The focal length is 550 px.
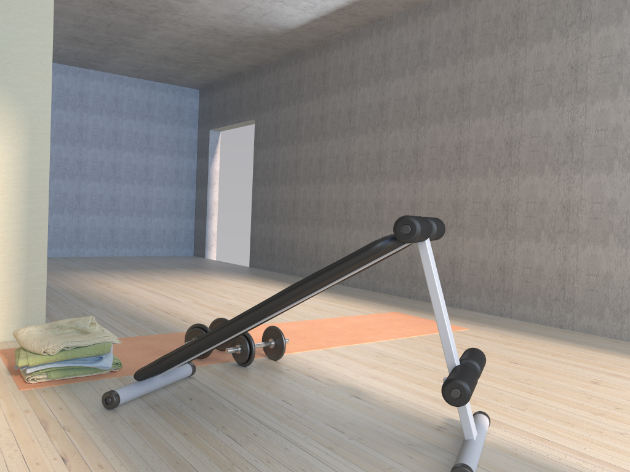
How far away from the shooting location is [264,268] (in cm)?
731

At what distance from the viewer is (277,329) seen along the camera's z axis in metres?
2.73

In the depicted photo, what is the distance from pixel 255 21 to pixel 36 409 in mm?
4765

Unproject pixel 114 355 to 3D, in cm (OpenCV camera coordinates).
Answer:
(-92, 55, 250)

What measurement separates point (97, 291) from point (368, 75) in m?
3.40

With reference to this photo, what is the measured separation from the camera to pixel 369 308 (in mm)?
4512

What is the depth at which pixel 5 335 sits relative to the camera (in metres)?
2.91

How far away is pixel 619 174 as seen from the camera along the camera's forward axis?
3.64m

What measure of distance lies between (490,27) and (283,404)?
370 cm

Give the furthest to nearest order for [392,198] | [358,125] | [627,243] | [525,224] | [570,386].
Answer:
[358,125], [392,198], [525,224], [627,243], [570,386]

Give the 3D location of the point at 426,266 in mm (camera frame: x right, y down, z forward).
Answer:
(355, 97, 1733)

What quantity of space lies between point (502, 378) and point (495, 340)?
907 mm

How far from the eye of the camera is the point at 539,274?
410 cm

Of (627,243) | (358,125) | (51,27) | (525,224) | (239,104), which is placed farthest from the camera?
(239,104)

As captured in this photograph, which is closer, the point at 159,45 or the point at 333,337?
the point at 333,337

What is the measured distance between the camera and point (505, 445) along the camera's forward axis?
1.81m

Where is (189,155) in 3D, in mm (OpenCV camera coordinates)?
(-2078, -1336, 9011)

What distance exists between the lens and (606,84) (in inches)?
147

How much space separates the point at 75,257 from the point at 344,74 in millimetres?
4790

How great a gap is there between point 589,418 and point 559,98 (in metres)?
2.65

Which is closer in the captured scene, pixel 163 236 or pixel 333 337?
pixel 333 337

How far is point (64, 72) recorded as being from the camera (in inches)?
308

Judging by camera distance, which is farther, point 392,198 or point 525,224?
point 392,198
